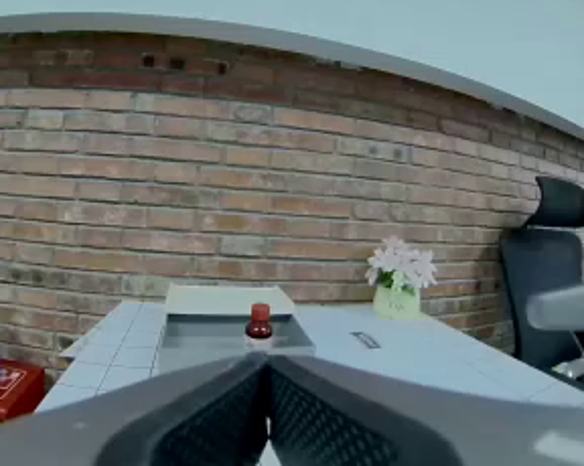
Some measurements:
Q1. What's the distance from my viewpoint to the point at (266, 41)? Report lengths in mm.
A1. 675 millimetres

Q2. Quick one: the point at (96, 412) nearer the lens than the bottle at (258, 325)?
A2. Yes

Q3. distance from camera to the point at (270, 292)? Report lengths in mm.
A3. 663 millimetres

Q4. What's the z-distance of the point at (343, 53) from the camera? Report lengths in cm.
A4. 71.6 centimetres

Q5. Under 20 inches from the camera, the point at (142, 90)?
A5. No

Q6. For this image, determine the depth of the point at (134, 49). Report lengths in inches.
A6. 25.5 inches

